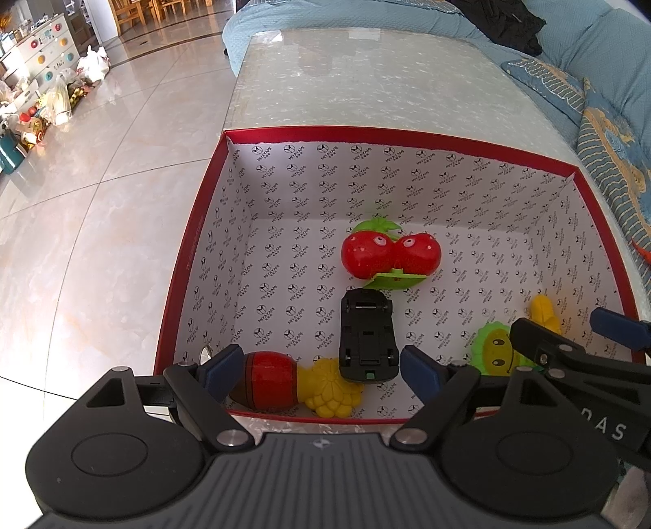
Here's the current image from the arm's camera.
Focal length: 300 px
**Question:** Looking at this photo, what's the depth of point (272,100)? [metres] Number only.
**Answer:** 0.400

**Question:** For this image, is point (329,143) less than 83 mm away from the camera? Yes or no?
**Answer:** no

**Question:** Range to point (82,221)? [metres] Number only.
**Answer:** 0.836

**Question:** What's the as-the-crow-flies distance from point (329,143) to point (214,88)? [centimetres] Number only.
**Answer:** 135.4

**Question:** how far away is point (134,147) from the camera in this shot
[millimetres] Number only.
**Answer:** 1002

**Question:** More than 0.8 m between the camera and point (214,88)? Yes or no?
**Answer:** yes

